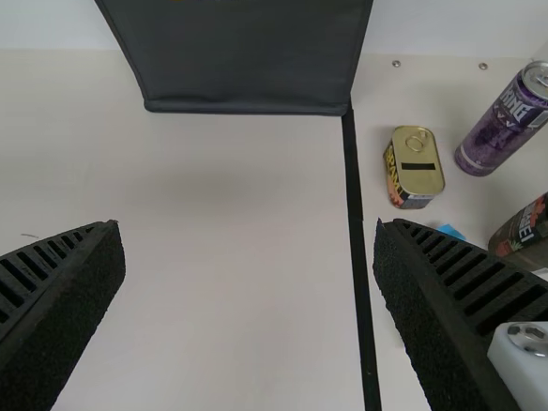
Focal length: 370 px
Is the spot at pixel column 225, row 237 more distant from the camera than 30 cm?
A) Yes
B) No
A
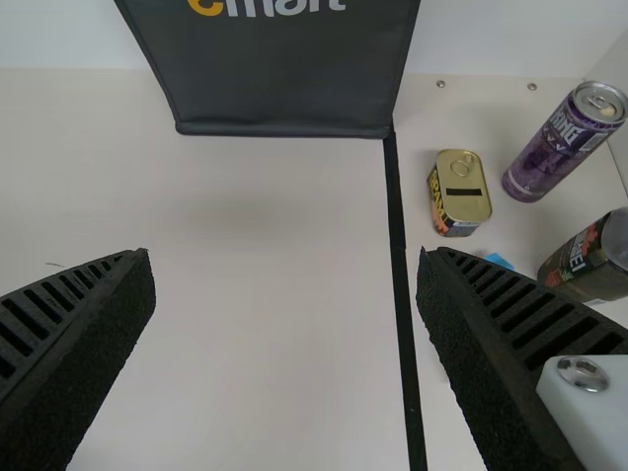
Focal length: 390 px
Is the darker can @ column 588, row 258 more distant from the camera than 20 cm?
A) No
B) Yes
B
